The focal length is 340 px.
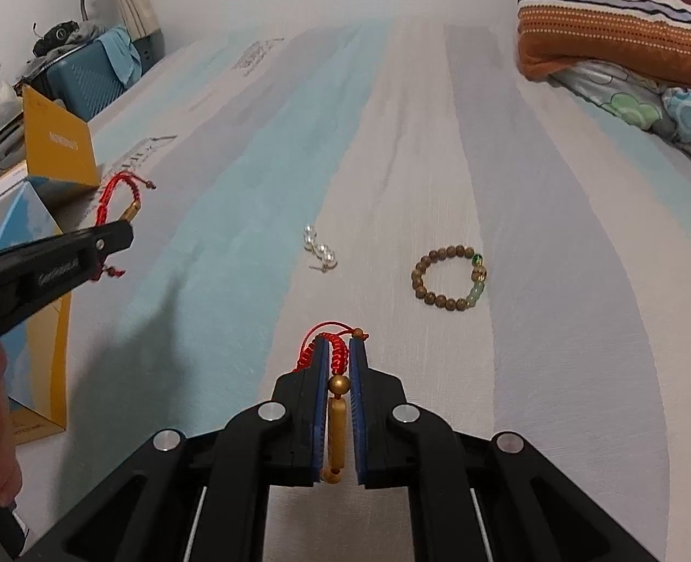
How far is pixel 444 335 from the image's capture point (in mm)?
218

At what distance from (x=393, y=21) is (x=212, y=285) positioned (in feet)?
3.320

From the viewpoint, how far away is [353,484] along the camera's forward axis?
0.539 ft

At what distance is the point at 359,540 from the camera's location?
0.471 ft

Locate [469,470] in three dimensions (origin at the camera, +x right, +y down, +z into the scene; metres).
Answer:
(0.028, 0.043, 0.063)

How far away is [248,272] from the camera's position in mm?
268

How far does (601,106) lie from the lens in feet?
1.632

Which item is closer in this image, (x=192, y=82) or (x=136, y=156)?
(x=136, y=156)

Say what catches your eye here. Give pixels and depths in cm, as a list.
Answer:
- bed (579,346): 19.7 cm

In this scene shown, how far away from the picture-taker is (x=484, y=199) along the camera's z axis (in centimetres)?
30.7

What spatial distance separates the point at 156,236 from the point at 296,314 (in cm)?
19.5

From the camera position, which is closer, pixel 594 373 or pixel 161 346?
pixel 594 373

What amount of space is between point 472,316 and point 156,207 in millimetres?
360

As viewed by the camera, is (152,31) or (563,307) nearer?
(563,307)

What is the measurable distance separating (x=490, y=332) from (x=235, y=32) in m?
1.222

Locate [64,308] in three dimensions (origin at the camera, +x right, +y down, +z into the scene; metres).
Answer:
(-0.288, 0.033, 0.254)

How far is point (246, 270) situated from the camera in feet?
0.883

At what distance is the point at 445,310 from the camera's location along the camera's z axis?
9.04 inches
